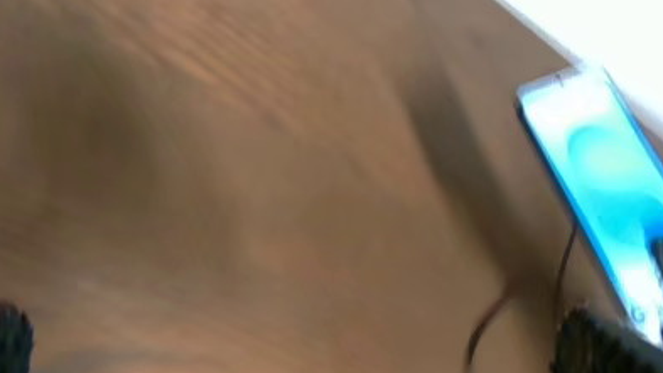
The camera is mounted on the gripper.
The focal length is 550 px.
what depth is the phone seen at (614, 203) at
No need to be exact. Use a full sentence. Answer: The distance from the camera to the phone seen at (614, 203) is 36 centimetres.
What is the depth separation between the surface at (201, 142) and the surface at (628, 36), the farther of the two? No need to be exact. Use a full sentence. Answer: In this image, the surface at (628, 36) is behind the surface at (201, 142) by roughly 37 centimetres.
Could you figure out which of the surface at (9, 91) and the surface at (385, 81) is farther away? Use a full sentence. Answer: Seen from the camera, of the surface at (9, 91) and the surface at (385, 81) the further one is the surface at (385, 81).
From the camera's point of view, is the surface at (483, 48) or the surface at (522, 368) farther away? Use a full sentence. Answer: Seen from the camera, of the surface at (522, 368) and the surface at (483, 48) the further one is the surface at (483, 48).
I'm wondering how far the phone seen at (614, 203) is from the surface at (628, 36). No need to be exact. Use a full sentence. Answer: The surface at (628, 36) and the phone seen at (614, 203) are 51 centimetres apart.
